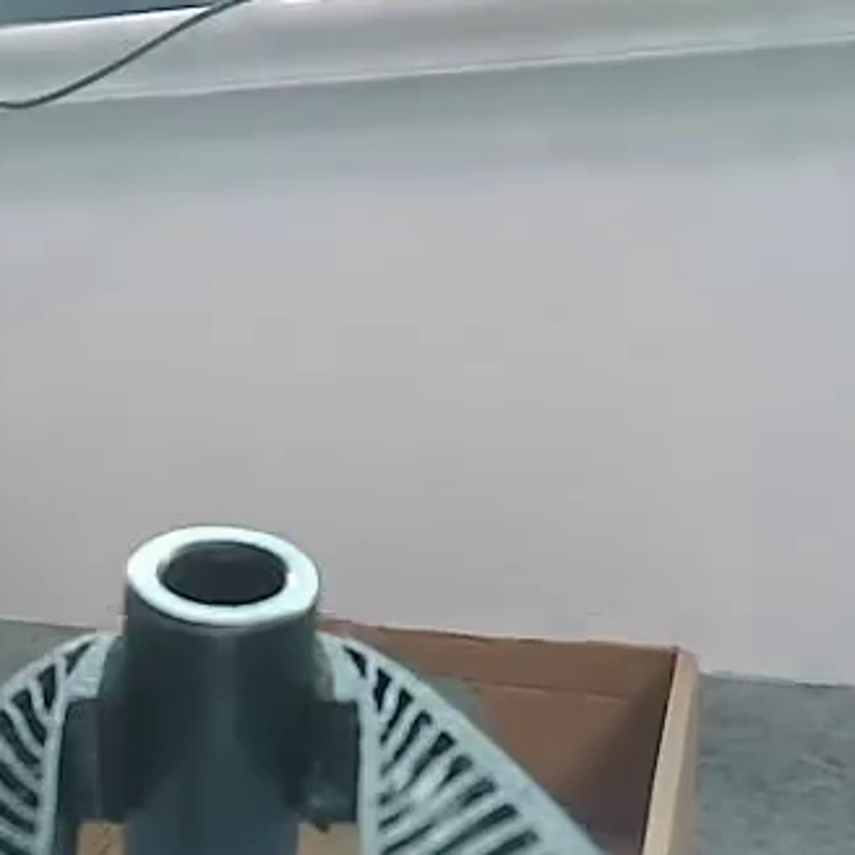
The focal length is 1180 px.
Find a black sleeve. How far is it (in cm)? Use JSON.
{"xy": [215, 707], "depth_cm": 11.0}
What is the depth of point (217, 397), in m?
0.501
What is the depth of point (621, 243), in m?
0.421
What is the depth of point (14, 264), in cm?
51.1
